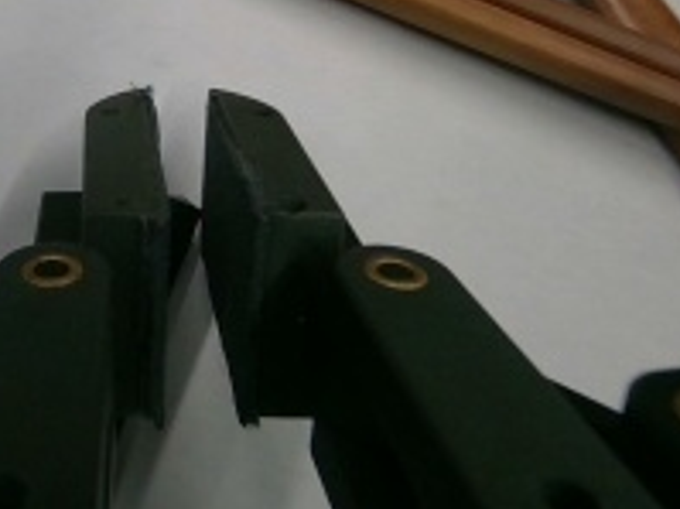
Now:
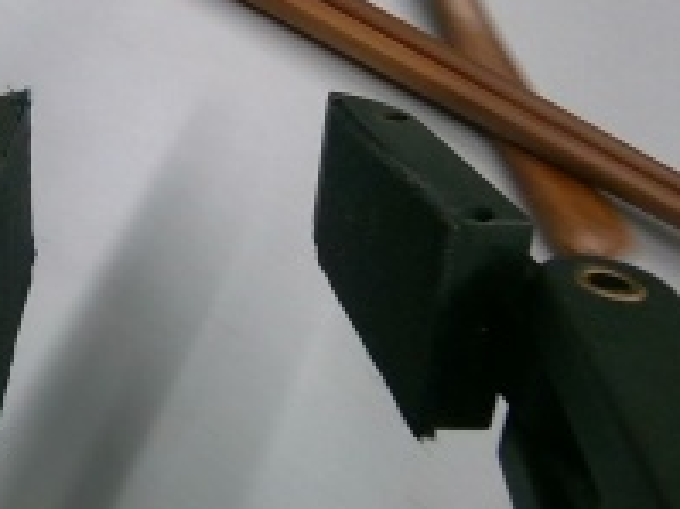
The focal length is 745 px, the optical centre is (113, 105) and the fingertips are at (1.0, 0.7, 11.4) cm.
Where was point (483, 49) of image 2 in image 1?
[634, 8]
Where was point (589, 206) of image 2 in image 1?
out of view
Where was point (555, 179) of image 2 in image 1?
out of view
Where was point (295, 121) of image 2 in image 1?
[398, 141]
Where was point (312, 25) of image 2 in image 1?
[402, 6]
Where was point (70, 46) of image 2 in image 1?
[82, 75]
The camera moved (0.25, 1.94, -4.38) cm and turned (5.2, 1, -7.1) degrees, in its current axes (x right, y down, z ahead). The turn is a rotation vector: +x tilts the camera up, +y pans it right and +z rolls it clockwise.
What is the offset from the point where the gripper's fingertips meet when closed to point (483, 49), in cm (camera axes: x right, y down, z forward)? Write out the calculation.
Same point in image 1: (634, 8)
Lens distortion: small
With the camera's turn undone = (634, 8) rotated by (-5.2, -1, 7.1) degrees = (617, 140)
Parallax in x = 617 - 483 = 134 px
Pixels from centre = 617 - 113 = 504 px
Depth = (focal length · move right - pixels from centre · move ahead) / parallax = (745 · 0.25 - 504 · (-4.38)) / 134 = (186.25 - (-2207.52)) / 134 = 2393.77 / 134 = 17.9 cm
Right of the camera = (x - centre x) · depth / focal length = (483 - 113) · 17.9 / 745 = 8.9 cm
Down from the camera = (y - centre y) · depth / focal length = (49 - 105) · 17.9 / 745 = -1.3 cm
Offset = (right, down, depth) - fingertips = (8.9, -1.3, 17.9) - (1.0, 0.7, 11.4) = (7.9, -2.0, 6.5) cm
Between the fingers? no
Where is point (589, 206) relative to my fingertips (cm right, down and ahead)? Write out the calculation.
Same point in image 1: out of view, so can't triangulate
Depth ≈ 15.5 cm
Right of the camera = (x - centre x) · depth / focal length = (589 - 113) · 15.5 / 745 = 9.9 cm
Down from the camera = (y - centre y) · depth / focal length = (206 - 105) · 15.5 / 745 = 2.1 cm
Offset = (right, down, depth) - fingertips = (9.9, 2.1, 15.5) - (1.0, 0.7, 11.4) = (8.9, 1.4, 4.1) cm
Between the fingers? no
